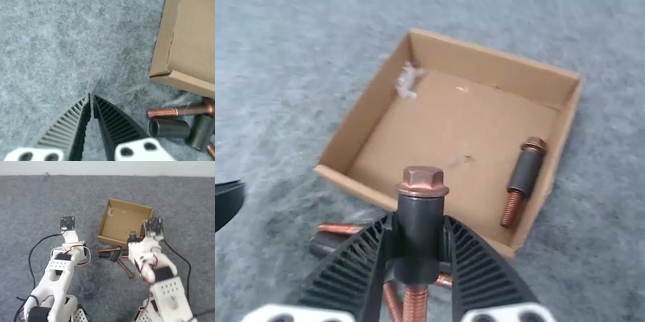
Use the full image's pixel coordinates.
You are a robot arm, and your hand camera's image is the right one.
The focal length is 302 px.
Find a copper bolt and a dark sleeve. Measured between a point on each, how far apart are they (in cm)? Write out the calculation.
Copper bolt: pixel (422, 181), depth ~ 11.3 cm
Dark sleeve: pixel (416, 245), depth ~ 11.5 cm
Gap in the image plane ~ 2.4 cm
Depth gap = 11.5 - 11.3 = 0.2 cm
Straight-line distance = sqrt(gap in the image plane**2 + depth gap**2) = sqrt(2.4**2 + 0.2**2) = 2.4 cm
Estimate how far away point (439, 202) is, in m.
0.115
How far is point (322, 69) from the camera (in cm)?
33.9
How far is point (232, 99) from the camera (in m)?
0.334
